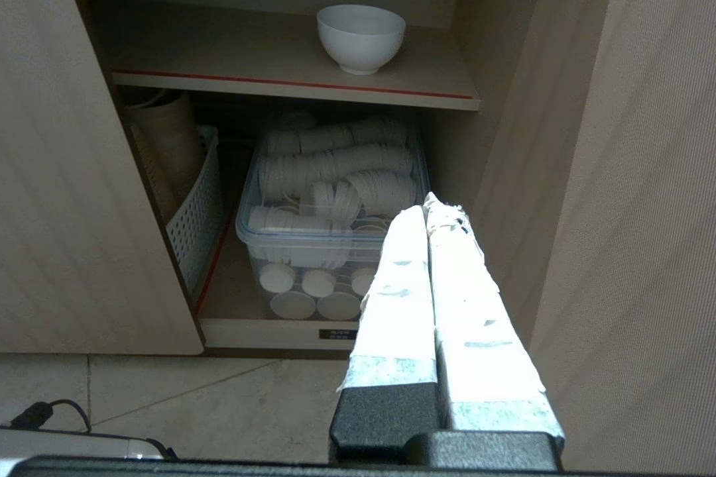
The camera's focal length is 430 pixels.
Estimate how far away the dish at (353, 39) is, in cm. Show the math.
True size: about 10.4 cm
Edges: (320, 39), (403, 39)
Size in the image = 403 - 320 = 83 px
Distance = focal length * true size / size in the image = 430 * 10.4 / 83 = 53.9 cm
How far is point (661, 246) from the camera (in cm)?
25.5
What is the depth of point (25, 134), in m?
0.430
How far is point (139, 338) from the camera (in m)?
0.700
